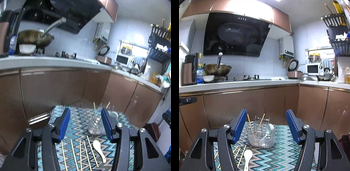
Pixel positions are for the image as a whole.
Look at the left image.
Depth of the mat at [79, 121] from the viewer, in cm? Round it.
48 cm
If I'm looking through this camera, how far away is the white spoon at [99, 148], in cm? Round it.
30 cm
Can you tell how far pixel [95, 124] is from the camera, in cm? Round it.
37 cm
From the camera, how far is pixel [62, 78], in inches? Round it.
20 in
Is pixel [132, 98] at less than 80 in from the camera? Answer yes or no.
yes
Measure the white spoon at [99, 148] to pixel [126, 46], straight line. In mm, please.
1806 mm
